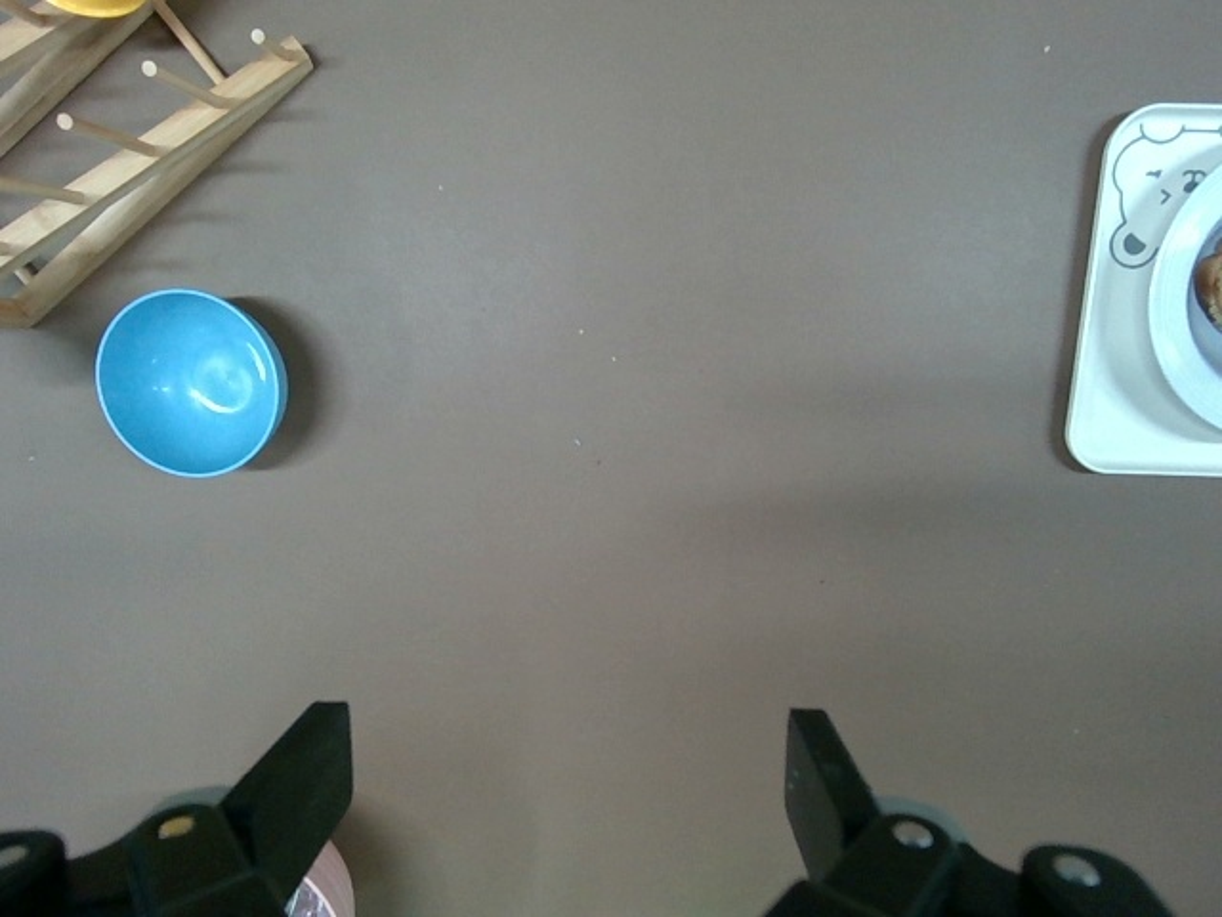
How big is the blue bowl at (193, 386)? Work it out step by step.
Actual size ≈ 13.4 cm
Opposite edges: (135, 454), (242, 311)
Size in pixels = √((242 - 135)² + (454 - 311)²) = 179 px
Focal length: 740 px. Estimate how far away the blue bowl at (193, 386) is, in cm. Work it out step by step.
Distance = focal length × actual size / size in pixels = 740 × 13.4 / 179 = 55.4 cm
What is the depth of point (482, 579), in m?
0.604
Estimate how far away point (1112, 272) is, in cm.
54.7
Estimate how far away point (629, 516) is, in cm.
59.2
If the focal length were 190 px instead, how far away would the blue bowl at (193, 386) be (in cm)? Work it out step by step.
Distance = focal length × actual size / size in pixels = 190 × 13.4 / 179 = 14.2 cm
